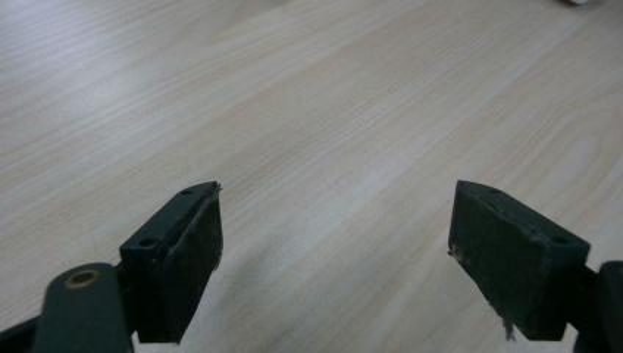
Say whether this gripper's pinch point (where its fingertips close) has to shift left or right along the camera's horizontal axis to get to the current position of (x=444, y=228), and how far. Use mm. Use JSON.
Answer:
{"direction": "right", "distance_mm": 44}

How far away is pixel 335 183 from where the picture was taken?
0.455 ft

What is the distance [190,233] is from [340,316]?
2.47 inches

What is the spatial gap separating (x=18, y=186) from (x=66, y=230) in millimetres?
33

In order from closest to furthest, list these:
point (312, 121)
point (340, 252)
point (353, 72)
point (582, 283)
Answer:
point (582, 283) → point (340, 252) → point (312, 121) → point (353, 72)

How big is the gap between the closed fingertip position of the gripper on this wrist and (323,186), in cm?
2.5

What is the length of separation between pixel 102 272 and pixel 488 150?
0.517ft

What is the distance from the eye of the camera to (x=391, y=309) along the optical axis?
112 mm

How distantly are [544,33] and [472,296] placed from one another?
18.8 centimetres

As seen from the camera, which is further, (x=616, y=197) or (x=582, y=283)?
(x=616, y=197)

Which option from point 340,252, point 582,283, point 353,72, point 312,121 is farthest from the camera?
point 353,72

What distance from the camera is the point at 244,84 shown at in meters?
0.168

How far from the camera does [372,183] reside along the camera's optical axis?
139mm

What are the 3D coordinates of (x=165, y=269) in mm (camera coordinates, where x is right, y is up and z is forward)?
(-30, -19, 64)

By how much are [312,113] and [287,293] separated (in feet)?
0.284

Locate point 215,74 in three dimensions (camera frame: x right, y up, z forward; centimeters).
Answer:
(-5.2, 5.5, 17.1)

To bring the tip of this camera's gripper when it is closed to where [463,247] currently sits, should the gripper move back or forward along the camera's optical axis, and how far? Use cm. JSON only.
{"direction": "back", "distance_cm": 2.4}

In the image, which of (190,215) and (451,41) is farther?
(451,41)

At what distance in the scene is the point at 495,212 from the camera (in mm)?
75

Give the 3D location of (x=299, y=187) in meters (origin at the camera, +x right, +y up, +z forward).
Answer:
(-0.005, -0.005, 0.137)

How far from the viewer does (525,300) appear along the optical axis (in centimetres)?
6.7

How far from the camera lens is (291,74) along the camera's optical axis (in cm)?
17.4

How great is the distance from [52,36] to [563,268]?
0.830ft

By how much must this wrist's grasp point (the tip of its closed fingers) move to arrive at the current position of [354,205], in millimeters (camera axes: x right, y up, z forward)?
(8, -4, 20)

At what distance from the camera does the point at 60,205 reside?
0.418 feet

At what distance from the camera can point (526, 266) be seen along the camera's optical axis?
0.218 ft
